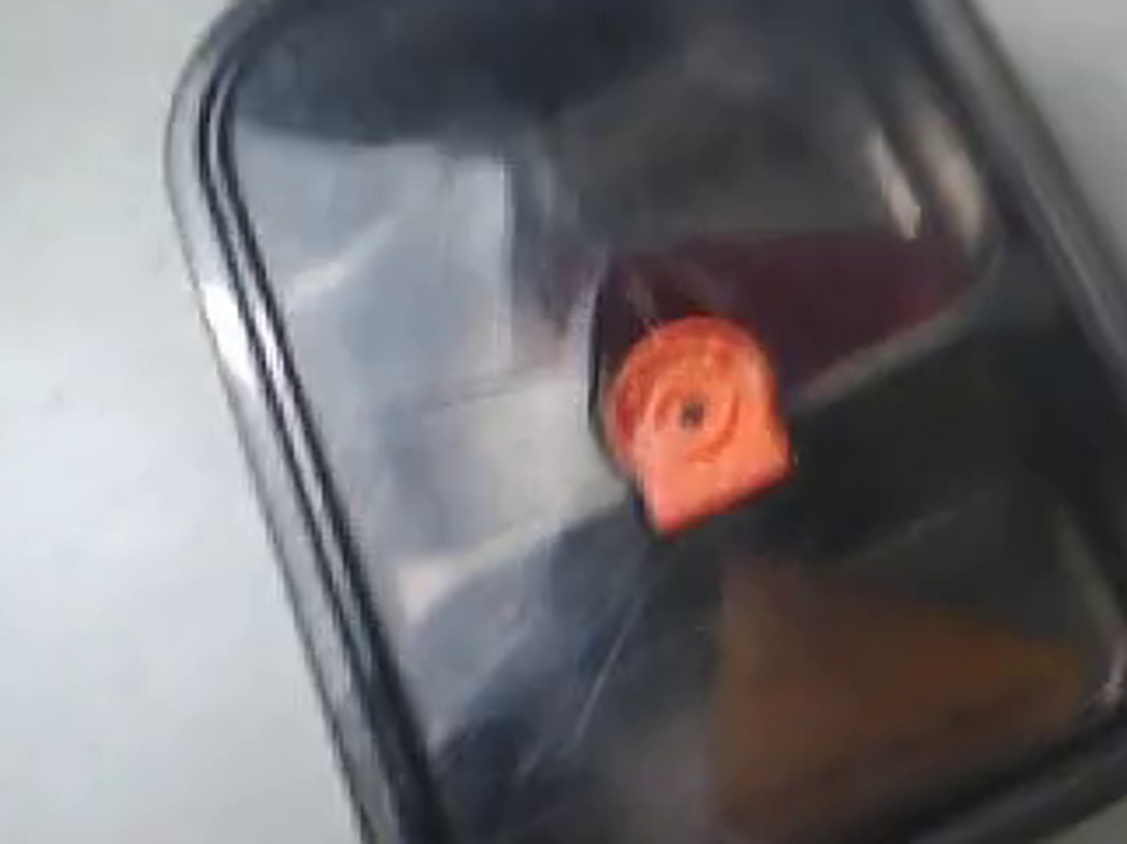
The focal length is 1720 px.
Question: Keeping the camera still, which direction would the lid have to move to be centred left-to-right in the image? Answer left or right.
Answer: left

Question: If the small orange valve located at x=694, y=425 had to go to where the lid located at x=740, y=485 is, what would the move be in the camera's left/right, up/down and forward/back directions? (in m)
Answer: right 0.008 m, down 0.011 m and back 0.005 m

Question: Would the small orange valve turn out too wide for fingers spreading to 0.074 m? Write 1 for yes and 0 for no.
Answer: 0

